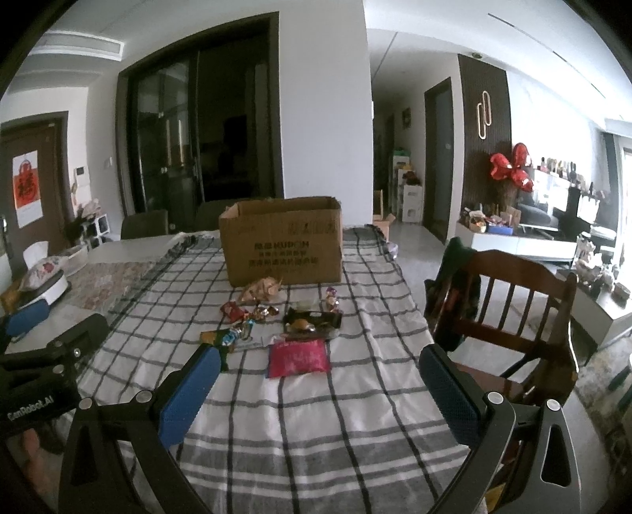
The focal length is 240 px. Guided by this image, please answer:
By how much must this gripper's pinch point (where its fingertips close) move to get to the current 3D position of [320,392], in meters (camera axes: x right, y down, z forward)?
(0.000, 0.100, 0.127)

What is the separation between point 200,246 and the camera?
0.737 m

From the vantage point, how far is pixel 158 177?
162.0 cm

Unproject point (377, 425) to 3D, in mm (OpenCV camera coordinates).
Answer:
(59, 157, 210)

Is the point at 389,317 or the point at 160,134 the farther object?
the point at 160,134

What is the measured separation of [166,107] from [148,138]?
312 millimetres

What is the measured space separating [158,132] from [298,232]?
1.967 m

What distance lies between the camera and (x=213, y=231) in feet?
2.881

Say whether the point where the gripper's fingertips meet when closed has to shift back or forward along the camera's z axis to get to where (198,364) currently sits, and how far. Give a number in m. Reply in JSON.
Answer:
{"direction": "back", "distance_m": 0.046}

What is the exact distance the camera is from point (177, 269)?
57.9 cm

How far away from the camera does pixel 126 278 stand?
21.39 inches

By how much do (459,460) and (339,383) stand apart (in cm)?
16.8

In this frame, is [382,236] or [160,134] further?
[160,134]

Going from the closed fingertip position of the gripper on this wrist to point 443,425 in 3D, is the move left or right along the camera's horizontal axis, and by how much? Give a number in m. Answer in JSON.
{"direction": "right", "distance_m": 0.130}

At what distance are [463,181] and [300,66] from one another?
6.222 ft

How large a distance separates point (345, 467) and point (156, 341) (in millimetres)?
338

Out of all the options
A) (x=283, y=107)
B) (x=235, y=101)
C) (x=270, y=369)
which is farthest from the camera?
(x=235, y=101)

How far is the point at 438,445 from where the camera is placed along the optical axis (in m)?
0.177

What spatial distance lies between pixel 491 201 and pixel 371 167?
1673mm

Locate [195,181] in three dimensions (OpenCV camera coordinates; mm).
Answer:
(-962, -704, 1623)

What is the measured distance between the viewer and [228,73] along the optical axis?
4.224 feet

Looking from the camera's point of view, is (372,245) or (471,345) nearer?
(372,245)

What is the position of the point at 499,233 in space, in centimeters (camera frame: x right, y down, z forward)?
(174.1, -37.9, 188.1)

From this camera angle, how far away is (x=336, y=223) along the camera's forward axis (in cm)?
42.7

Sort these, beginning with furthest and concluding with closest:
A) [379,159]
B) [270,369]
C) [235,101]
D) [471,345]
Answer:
[379,159] → [235,101] → [471,345] → [270,369]

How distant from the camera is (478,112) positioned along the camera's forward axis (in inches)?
65.26

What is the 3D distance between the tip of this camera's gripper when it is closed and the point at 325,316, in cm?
24.6
